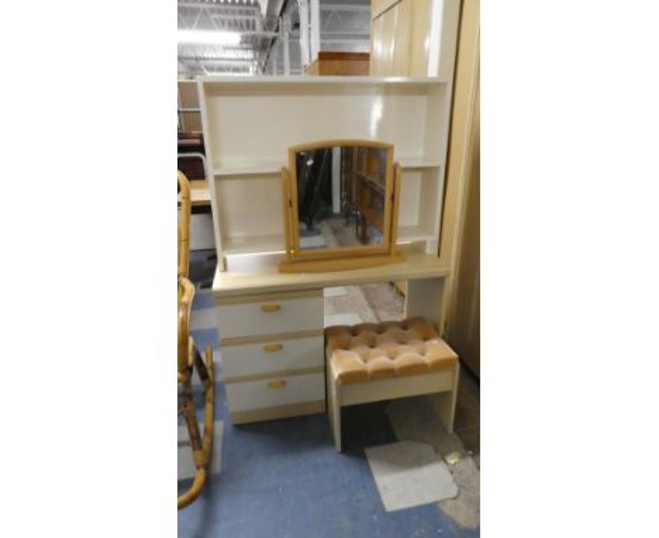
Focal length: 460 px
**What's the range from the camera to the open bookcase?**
In camera coordinates, the open bookcase has a depth of 2.07m.

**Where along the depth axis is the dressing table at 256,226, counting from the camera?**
Looking through the camera, the dressing table at 256,226 is about 2.20m away.

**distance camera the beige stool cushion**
Looking through the camera, the beige stool cushion is about 1.93m away.

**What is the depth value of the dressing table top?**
Relative to the camera, the dressing table top sits at a depth of 1.95m.

